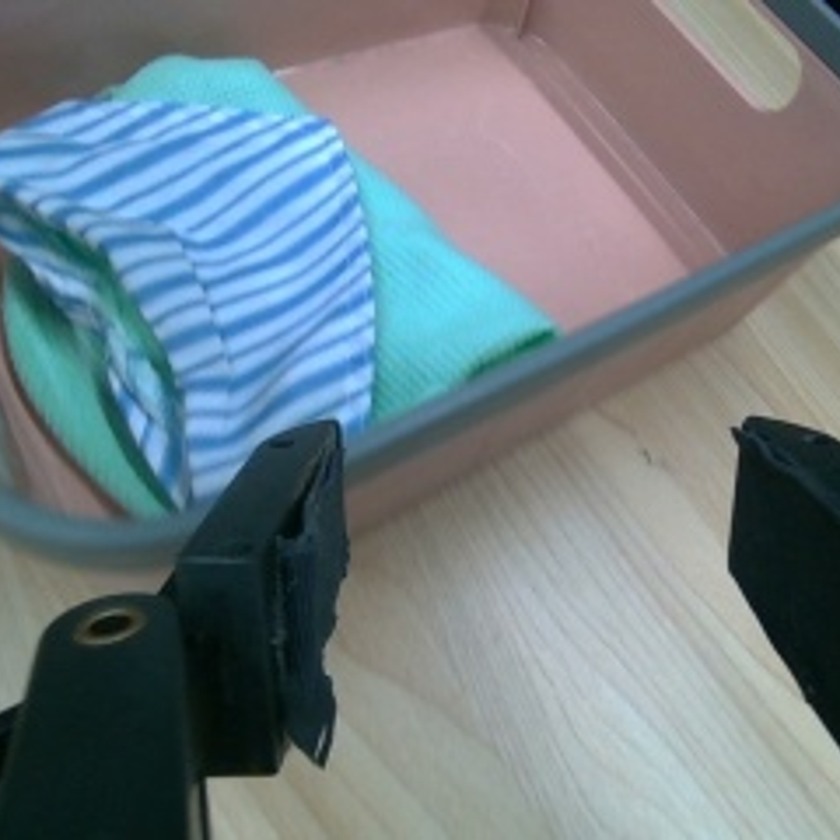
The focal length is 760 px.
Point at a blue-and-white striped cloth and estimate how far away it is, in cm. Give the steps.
Position in the image: (173, 211)
Endpoints: (78, 327), (358, 198)
Size in pixels = √((358 − 78)² + (327 − 198)²) = 308 px
Physical size ≈ 8.8 cm
Distance from the camera = focal length × physical size / size in pixels = 760 × 8.8 / 308 = 21.7 cm
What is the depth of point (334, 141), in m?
0.239
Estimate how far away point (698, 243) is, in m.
0.299
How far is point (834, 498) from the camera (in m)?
0.078
